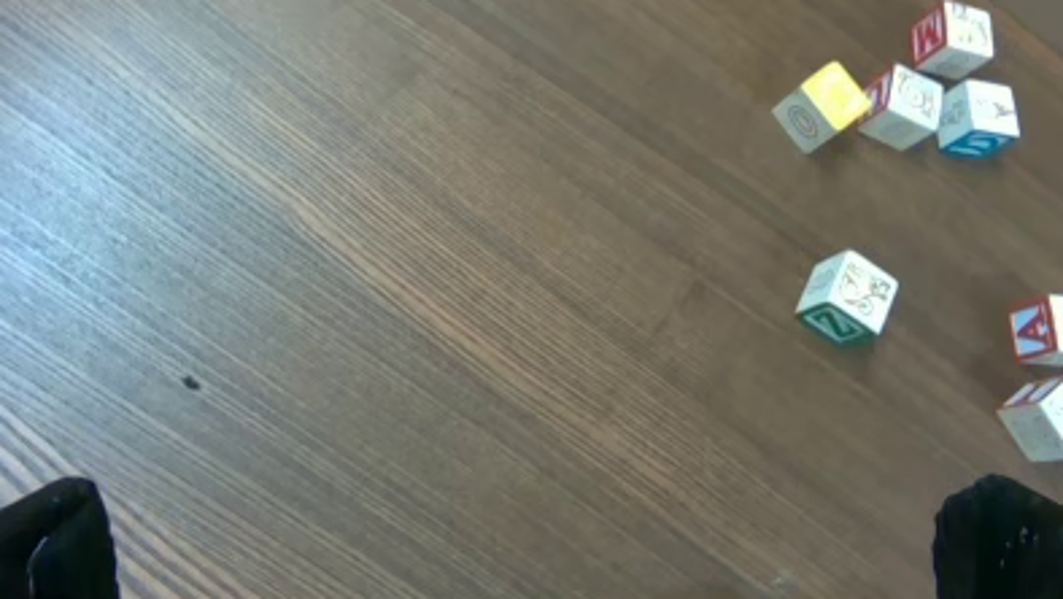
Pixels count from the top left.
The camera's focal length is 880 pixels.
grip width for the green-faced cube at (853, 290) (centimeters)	3.6
